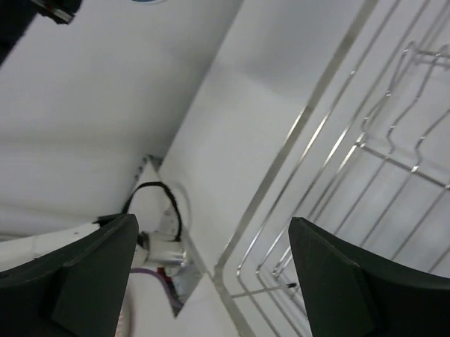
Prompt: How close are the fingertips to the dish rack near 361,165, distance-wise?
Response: Roughly 26.4 centimetres

